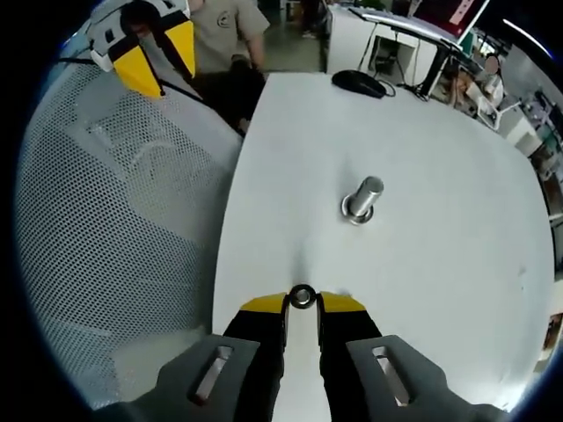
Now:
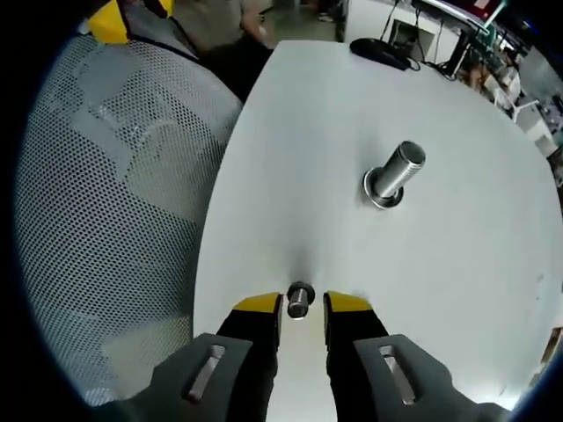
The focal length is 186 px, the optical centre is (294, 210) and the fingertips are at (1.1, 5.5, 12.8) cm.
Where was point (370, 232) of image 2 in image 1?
[349, 242]
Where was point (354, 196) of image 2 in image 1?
[335, 214]
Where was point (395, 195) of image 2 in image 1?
[367, 213]
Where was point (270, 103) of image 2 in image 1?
[266, 139]
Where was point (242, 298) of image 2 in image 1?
[250, 298]
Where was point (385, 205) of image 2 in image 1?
[359, 222]
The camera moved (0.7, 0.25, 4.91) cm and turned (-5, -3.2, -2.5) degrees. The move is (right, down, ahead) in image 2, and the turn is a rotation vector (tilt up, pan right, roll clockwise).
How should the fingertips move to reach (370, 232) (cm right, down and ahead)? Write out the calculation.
Same point in image 1: (349, 242)
Lens distortion: too large to triangulate
Depth ≈ 14.2 cm
Right of the camera ≈ 6.2 cm
Down from the camera ≈ 1.8 cm
Offset = (right, down, depth) - fingertips = (6.2, 1.8, 14.2) - (1.1, 5.5, 12.8) = (5.1, -3.7, 1.4) cm
If I closed now, would that point be between the fingertips? no
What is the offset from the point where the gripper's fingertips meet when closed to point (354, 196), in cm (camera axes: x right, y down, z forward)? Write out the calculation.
Same point in image 1: (335, 214)
Lens distortion: small
Corrected for the turn = (335, 214) rotated by (5, 3.2, 2.5) degrees = (346, 200)
Shift in x = 346 - 354 = -8 px, too small to triangulate
Depth ≈ 15.2 cm
Right of the camera ≈ 5.1 cm
Down from the camera ≈ -1.2 cm
Offset = (right, down, depth) - fingertips = (5.1, -1.2, 15.2) - (1.1, 5.5, 12.8) = (4.0, -6.7, 2.4) cm
If I closed now, would that point be between the fingertips? no
